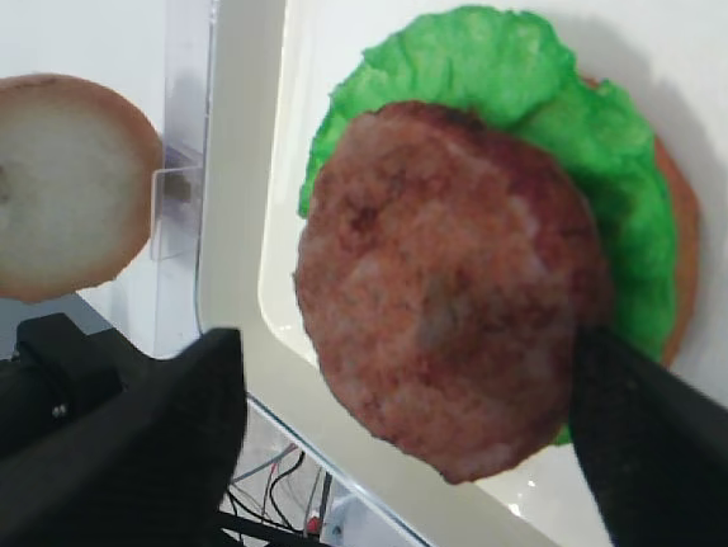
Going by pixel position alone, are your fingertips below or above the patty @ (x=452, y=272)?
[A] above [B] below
B
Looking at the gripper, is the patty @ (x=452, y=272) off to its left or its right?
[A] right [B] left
A
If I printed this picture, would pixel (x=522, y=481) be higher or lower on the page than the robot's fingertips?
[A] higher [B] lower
B
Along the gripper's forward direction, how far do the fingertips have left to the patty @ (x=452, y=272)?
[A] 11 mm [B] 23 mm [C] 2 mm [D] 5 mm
B
